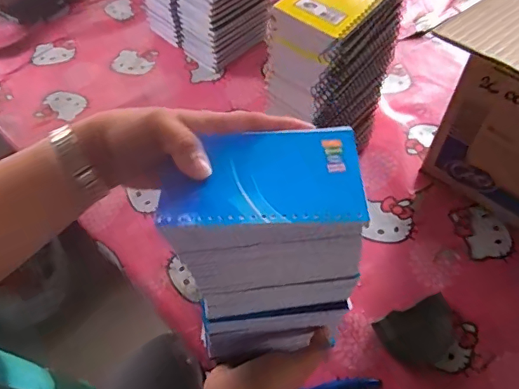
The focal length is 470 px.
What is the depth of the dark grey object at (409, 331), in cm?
55.6
